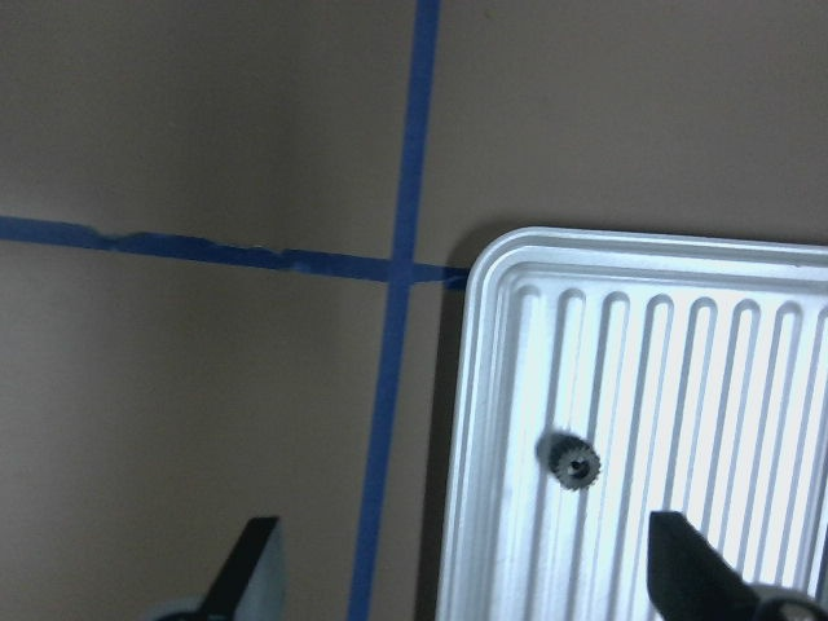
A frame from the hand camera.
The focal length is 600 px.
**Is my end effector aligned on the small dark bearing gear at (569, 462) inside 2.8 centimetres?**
No

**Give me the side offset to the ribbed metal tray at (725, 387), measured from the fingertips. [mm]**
Estimate: 128 millimetres to the right.

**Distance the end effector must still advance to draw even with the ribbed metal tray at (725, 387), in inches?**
Approx. 4.6 inches.

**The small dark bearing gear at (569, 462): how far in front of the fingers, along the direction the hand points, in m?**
I'd say 0.101 metres.

